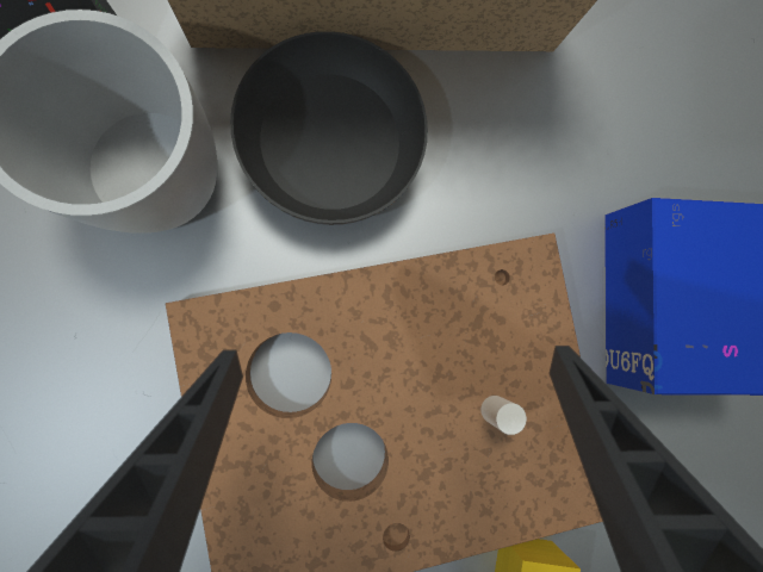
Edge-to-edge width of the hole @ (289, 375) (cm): 3.5 cm
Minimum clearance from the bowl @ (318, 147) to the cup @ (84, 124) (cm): 0.7 cm
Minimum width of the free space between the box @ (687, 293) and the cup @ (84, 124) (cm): 17.8 cm
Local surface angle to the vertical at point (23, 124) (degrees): 2°
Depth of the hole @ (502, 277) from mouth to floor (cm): 0.5 cm
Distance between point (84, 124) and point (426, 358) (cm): 17.2 cm
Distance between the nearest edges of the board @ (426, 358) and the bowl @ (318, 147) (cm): 1.9 cm
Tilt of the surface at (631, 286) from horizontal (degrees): 90°
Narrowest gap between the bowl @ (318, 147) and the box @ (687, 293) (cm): 9.5 cm
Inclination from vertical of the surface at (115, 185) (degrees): 90°
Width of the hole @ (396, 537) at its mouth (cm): 1.1 cm
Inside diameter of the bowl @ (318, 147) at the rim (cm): 7.9 cm
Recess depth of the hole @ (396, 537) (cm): 0.5 cm
